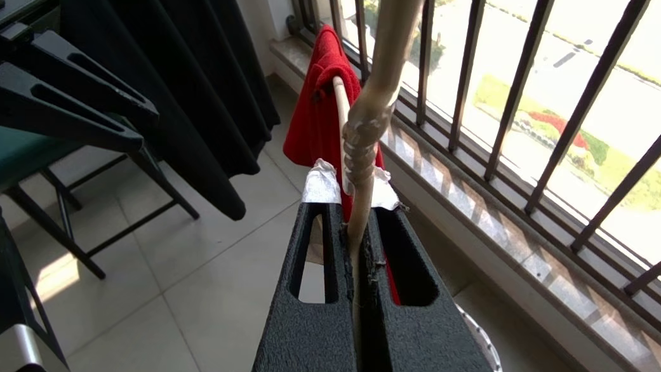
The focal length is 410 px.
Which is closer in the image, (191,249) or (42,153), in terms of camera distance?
(42,153)

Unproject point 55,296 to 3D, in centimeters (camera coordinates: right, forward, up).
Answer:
(-111.8, 159.1, -44.8)

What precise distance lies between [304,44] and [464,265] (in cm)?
100.0

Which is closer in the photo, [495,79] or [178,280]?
[495,79]

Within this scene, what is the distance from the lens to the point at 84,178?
180.4 cm

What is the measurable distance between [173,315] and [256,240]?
395 mm

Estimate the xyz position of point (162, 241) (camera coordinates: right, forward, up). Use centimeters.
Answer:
(-67.8, 161.8, -22.5)

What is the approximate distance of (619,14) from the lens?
628mm

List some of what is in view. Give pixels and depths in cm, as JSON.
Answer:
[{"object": "green-seated chair", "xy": [11, 154], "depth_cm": 107.9}]

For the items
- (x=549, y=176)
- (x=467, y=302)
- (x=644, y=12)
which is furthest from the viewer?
(x=467, y=302)

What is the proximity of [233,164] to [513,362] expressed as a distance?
3.012 feet

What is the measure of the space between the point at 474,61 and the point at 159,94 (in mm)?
653

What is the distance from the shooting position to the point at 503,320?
1.196 m

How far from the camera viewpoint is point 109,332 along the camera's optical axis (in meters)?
1.450

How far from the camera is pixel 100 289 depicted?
1560 mm

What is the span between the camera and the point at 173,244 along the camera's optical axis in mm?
1598

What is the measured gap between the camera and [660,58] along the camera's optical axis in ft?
2.006

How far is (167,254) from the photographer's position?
1.578m
